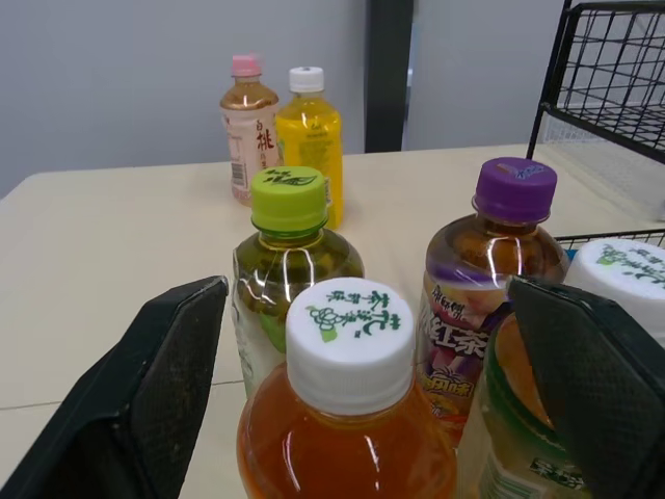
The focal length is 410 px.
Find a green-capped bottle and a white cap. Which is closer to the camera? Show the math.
Green-capped bottle: at (292, 254), depth ~ 16.0 cm
White cap: at (349, 324), depth ~ 8.9 cm
Compare the depths: 8.9 < 16.0
Answer: white cap
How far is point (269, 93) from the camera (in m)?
0.414
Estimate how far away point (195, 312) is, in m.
0.083
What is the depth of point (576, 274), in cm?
11.0
